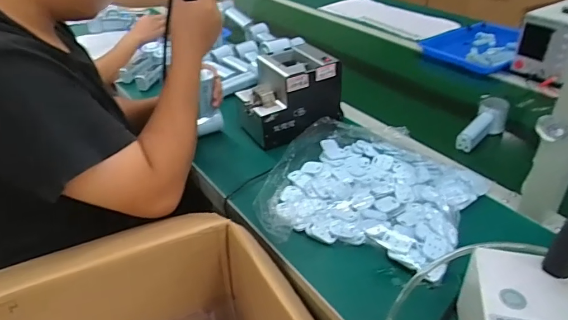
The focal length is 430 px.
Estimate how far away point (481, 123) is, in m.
0.805
